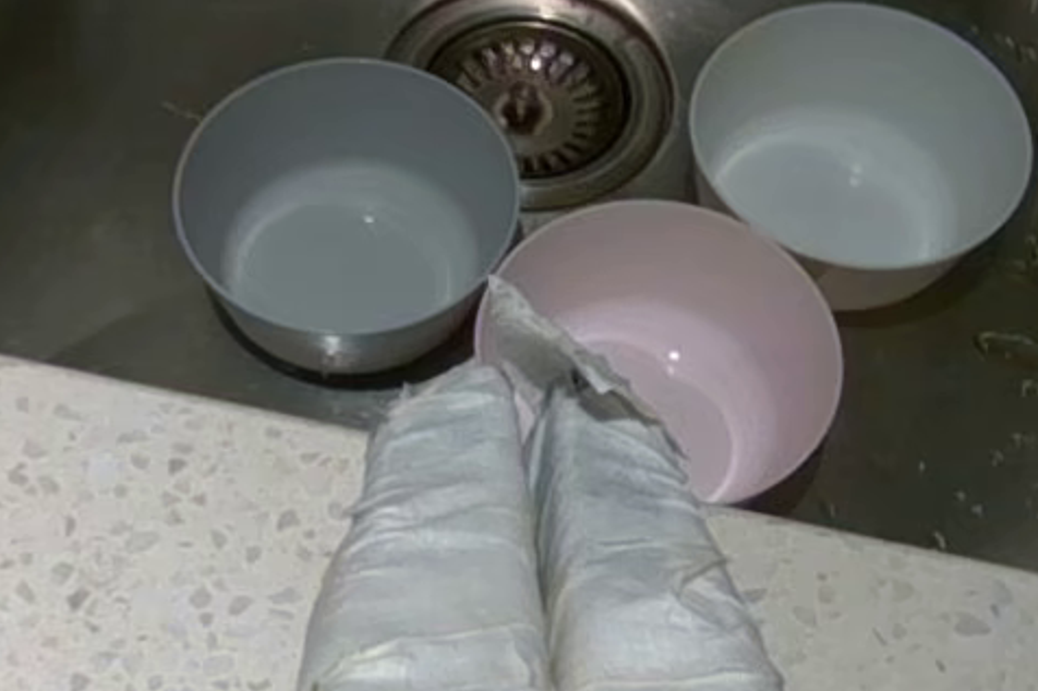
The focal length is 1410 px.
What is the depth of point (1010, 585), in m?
0.231
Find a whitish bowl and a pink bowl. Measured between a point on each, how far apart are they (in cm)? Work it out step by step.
Whitish bowl: at (862, 149), depth: about 53.4 cm
Pink bowl: at (685, 345), depth: about 48.7 cm
Gap across the image: about 11.2 cm
Depth gap = 53.4 - 48.7 = 4.7 cm
Distance = sqrt(gap across the image^2 + depth gap^2) = sqrt(11.2^2 + 4.7^2) = 12.1 cm
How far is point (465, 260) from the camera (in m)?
0.513
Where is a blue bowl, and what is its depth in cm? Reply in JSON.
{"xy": [343, 214], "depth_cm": 52.9}
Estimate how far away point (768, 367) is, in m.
0.479
